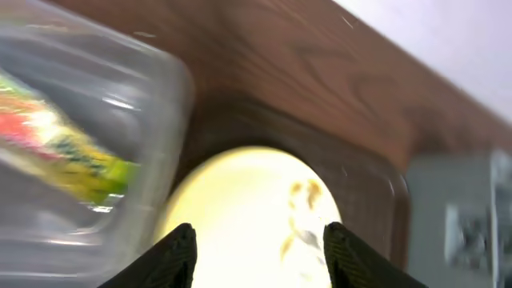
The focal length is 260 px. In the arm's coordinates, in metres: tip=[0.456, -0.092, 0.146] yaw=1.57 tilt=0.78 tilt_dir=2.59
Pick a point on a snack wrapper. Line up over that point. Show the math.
Snack wrapper: pixel (69, 152)
Going straight down, the gripper lands at: (181, 211)
Offset right in the picture ≈ -0.080 m
Offset up in the picture ≈ 0.042 m
Picture right, in the arm's axes = (cos(yaw), sin(yaw)) = (cos(1.57), sin(1.57)) = (0.001, 1.000)
Picture up, in the arm's axes = (-sin(yaw), cos(yaw)) = (-1.000, 0.001)
Move = offset right · picture right + offset up · picture up = -0.080 · (0.001, 1.000) + 0.042 · (-1.000, 0.001) = (-0.042, -0.080) m
New position = tip + move = (0.456, -0.092) + (-0.042, -0.080) = (0.414, -0.172) m
Length of the move = √((-0.042)² + (-0.080)²) = 0.090 m
Already lined up (within 0.02 m)? 0.090 ≥ 0.02, so no
